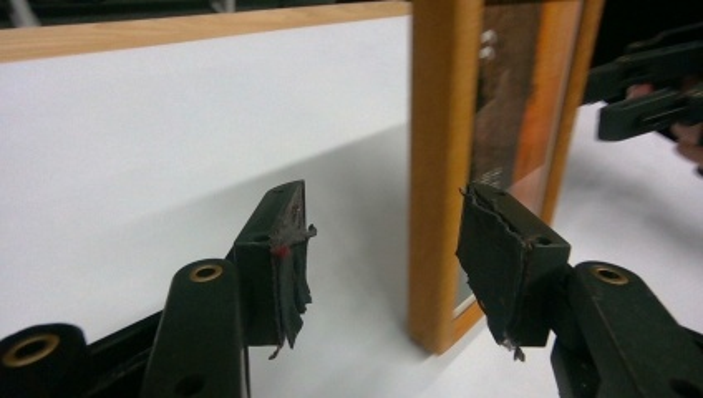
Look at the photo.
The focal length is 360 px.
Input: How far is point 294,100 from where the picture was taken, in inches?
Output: 12.3 in
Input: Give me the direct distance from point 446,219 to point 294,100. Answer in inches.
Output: 8.5 in
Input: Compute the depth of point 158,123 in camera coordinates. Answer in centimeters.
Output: 25.4 cm
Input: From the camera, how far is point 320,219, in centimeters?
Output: 23.2 cm
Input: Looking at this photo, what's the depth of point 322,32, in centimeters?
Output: 41.8 cm
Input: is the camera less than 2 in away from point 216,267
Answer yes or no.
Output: no
